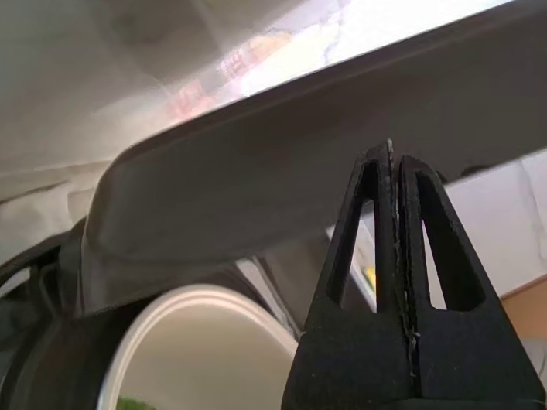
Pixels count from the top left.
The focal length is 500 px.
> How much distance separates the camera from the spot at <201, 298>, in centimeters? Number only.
39.7
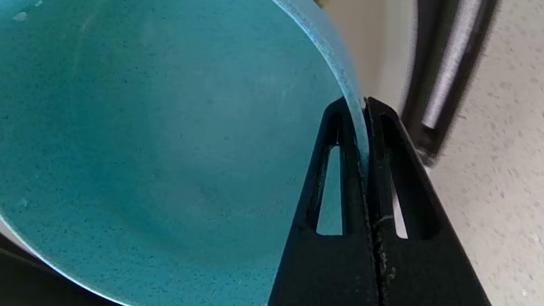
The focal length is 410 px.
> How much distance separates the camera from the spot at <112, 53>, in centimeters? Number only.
15.1
